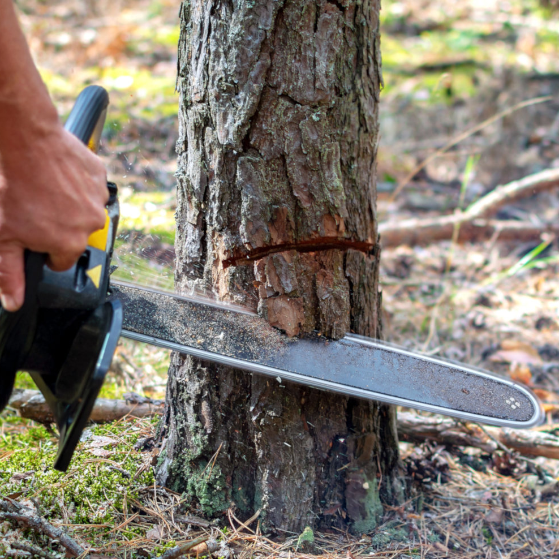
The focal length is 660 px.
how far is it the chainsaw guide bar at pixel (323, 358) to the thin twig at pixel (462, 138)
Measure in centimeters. 51.0 centimeters
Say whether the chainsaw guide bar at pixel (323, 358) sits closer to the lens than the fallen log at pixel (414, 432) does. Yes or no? yes
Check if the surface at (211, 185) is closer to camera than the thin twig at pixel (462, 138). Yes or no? yes
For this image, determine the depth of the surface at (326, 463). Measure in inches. 25.2 inches
